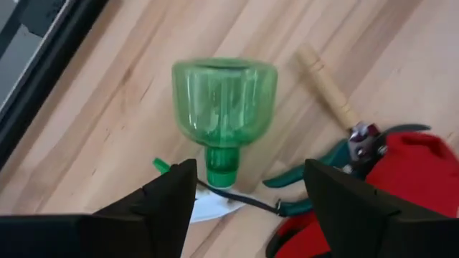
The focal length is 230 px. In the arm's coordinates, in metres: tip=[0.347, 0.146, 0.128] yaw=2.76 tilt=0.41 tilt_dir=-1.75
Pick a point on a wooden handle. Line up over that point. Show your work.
Wooden handle: at (325, 85)
Where the gripper would land: (252, 155)
Offset right in the image ≈ 0.069 m
Offset up in the image ≈ 0.067 m
Image right, in the arm's axes = (cos(yaw), sin(yaw)) = (cos(2.76), sin(2.76)) = (-0.928, 0.372)
Image up, in the arm's axes = (-sin(yaw), cos(yaw)) = (-0.372, -0.928)
Move = offset right × image right + offset up × image up = 0.069 × (-0.928, 0.372) + 0.067 × (-0.372, -0.928) = (-0.089, -0.037) m
Goal = tip + move = (0.347, 0.146) + (-0.089, -0.037) = (0.258, 0.109) m
Length of the move = √((-0.089)² + (-0.037)²) = 0.096 m
Already lined up (within 0.02 m)? 0.096 ≥ 0.02, so no
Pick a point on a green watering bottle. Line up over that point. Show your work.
Green watering bottle: at (224, 92)
Where the gripper would land: (252, 155)
Offset right in the image ≈ -0.020 m
Offset up in the image ≈ 0.049 m
Image right, in the arm's axes = (cos(yaw), sin(yaw)) = (cos(2.76), sin(2.76)) = (-0.928, 0.372)
Image up, in the arm's axes = (-sin(yaw), cos(yaw)) = (-0.372, -0.928)
Move = offset right × image right + offset up × image up = -0.020 × (-0.928, 0.372) + 0.049 × (-0.372, -0.928) = (0.000, -0.053) m
Goal = tip + move = (0.347, 0.146) + (0.000, -0.053) = (0.347, 0.093) m
Length of the move = √(0.000² + (-0.053)²) = 0.053 m
Already lined up (within 0.02 m)? 0.053 ≥ 0.02, so no
